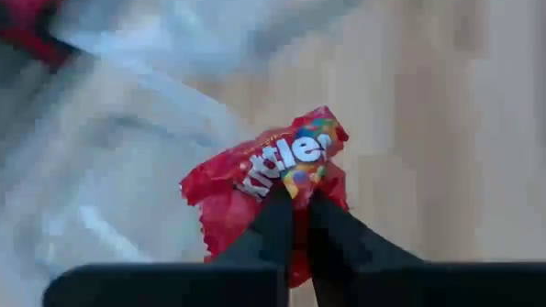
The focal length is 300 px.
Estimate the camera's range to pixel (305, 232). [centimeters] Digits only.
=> 8.9
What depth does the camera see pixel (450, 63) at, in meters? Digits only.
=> 0.312
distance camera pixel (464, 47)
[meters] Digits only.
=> 0.315
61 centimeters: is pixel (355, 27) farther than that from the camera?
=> no
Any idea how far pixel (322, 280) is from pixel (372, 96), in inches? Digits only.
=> 10.8
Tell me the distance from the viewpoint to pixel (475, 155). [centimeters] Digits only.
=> 27.0
